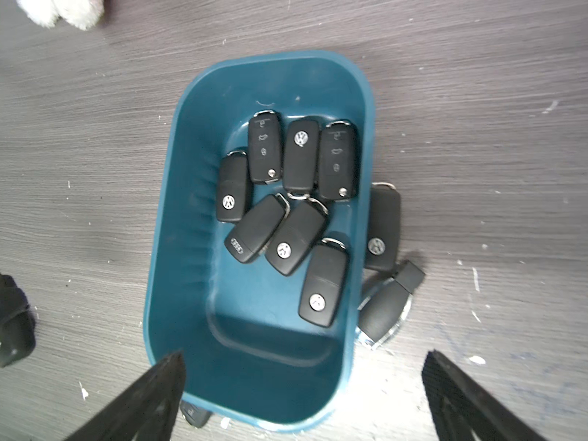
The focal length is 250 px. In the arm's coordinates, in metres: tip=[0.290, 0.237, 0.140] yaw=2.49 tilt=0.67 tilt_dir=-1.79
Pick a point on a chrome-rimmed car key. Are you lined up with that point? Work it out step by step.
Chrome-rimmed car key: at (335, 172)
Where the gripper would land if it went straight down: (345, 322)
Error right in the picture ≈ -0.015 m
Error up in the picture ≈ 0.105 m
Picture right, in the arm's axes = (cos(yaw), sin(yaw)) = (cos(2.49), sin(2.49)) = (-0.795, 0.606)
Picture up, in the arm's axes = (-sin(yaw), cos(yaw)) = (-0.606, -0.795)
Move = error right * picture right + error up * picture up = -0.015 * (-0.795, 0.606) + 0.105 * (-0.606, -0.795) = (-0.052, -0.093) m
Goal = tip + move = (0.290, 0.237) + (-0.052, -0.093) = (0.238, 0.144) m
Length of the move = sqrt((-0.052)^2 + (-0.093)^2) = 0.107 m
Lined up (within 0.02 m)? 0.107 >= 0.02, so no
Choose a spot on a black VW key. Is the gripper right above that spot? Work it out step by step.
Black VW key: at (264, 124)
Where the gripper would land if it went straight down: (345, 322)
Error right in the picture ≈ -0.083 m
Error up in the picture ≈ 0.153 m
Picture right, in the arm's axes = (cos(yaw), sin(yaw)) = (cos(2.49), sin(2.49)) = (-0.795, 0.606)
Picture up, in the arm's axes = (-sin(yaw), cos(yaw)) = (-0.606, -0.795)
Move = error right * picture right + error up * picture up = -0.083 * (-0.795, 0.606) + 0.153 * (-0.606, -0.795) = (-0.027, -0.172) m
Goal = tip + move = (0.290, 0.237) + (-0.027, -0.172) = (0.263, 0.065) m
Length of the move = sqrt((-0.027)^2 + (-0.172)^2) = 0.174 m
Lined up (within 0.02 m)? 0.174 >= 0.02, so no
